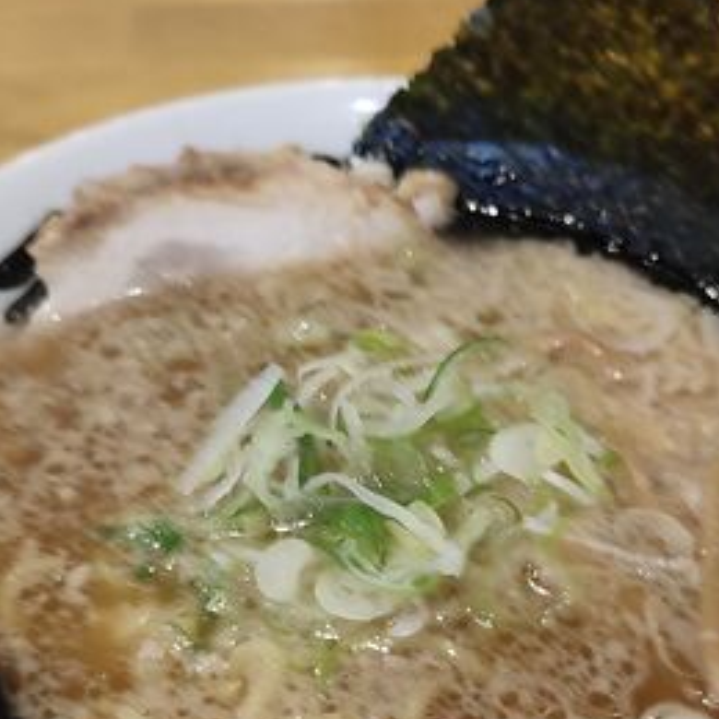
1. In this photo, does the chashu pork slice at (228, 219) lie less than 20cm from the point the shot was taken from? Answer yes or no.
no
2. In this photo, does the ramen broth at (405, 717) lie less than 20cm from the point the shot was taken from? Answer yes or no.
no
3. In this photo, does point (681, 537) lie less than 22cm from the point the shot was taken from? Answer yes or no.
no
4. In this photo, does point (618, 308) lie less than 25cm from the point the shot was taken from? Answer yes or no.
no
